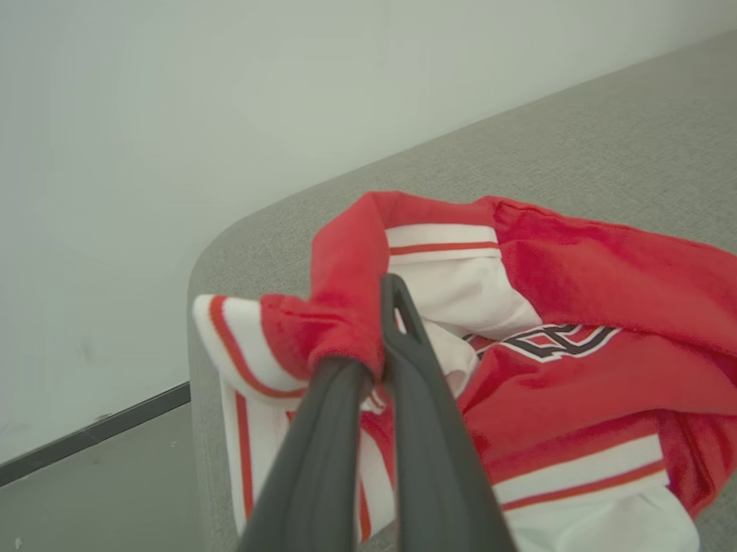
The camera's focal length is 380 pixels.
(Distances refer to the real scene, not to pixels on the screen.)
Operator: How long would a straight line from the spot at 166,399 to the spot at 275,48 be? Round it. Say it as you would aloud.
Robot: Twenty-one inches.
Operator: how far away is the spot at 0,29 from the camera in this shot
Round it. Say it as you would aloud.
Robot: Eleven inches.
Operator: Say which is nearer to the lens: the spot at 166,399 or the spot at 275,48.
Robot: The spot at 275,48.
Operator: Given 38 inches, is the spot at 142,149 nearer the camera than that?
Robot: Yes.
